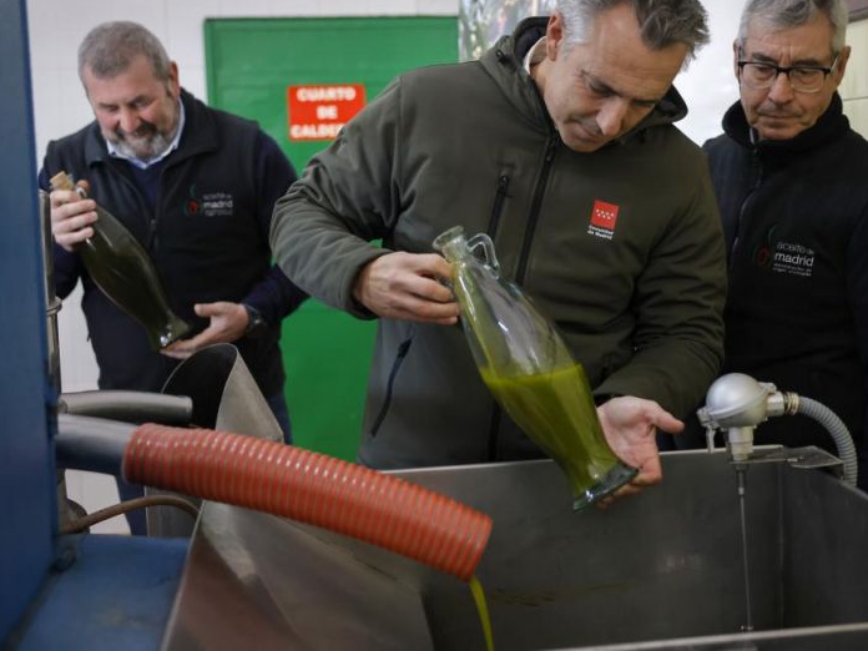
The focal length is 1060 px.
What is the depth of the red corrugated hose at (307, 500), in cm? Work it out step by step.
Endpoints: (131, 438), (486, 544)
Actual span: about 30.8 cm
Span in pixels = sqrt((486 - 131)^2 + (544 - 438)^2) = 370 px
Depth = focal length * actual span / span in pixels = 1060 * 30.8 / 370 = 88.2 cm
